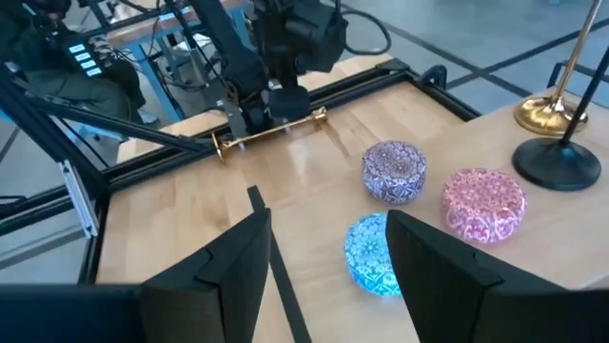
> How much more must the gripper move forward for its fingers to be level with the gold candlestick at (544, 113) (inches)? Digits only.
9.6
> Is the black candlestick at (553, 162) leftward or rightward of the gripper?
right
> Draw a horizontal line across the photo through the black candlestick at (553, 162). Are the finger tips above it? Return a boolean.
false
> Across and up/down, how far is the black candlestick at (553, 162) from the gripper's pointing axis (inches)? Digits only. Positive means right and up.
8.8, -1.5
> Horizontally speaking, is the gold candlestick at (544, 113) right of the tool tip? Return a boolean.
true
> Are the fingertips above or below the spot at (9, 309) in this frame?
above
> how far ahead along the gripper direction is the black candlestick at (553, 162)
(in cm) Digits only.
17.7
